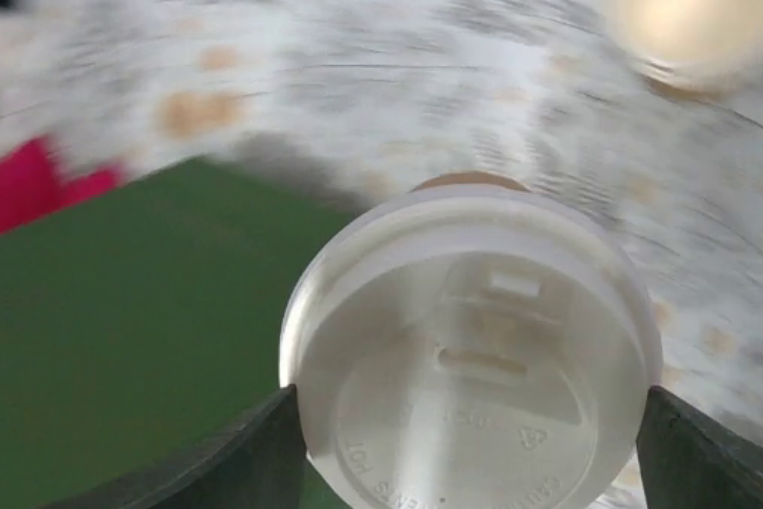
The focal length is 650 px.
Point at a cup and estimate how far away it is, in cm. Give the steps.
Position in the image: (471, 335)
Endpoints: (297, 287), (635, 435)
Size in pixels = sqrt((635 - 297)^2 + (435 - 287)^2) = 369 px
Real size ≈ 7.9 cm
Depth = focal length * real size / size in pixels = 650 * 7.9 / 369 = 13.9 cm
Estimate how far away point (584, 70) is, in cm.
42.3
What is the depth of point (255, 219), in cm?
39.5
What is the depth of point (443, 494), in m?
0.15
